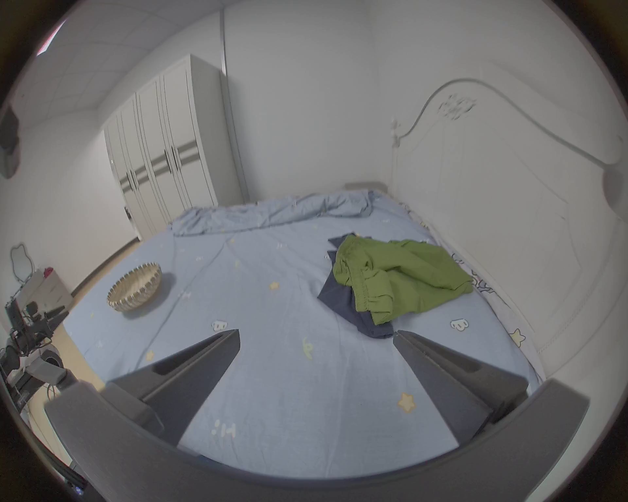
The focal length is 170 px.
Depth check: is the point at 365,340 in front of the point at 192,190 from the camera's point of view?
Yes

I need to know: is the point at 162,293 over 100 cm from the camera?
No

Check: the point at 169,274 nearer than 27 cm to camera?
No

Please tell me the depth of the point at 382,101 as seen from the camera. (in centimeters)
Approximately 115.8 cm

